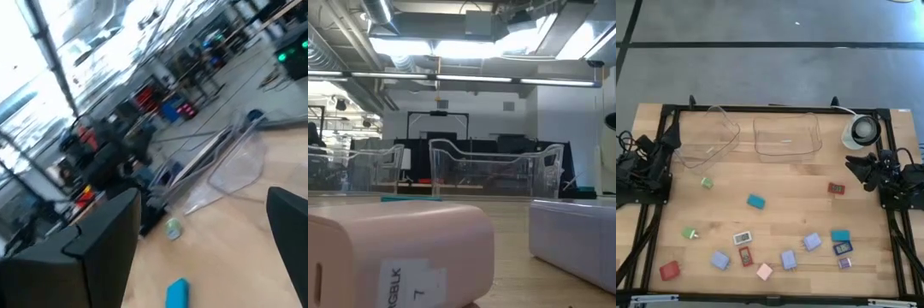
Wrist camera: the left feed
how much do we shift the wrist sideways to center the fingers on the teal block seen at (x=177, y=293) Best guess: 0.6 in left.
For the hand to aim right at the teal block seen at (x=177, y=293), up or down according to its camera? Should be down.
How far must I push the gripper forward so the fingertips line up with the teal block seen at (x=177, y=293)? 8.6 in or so.
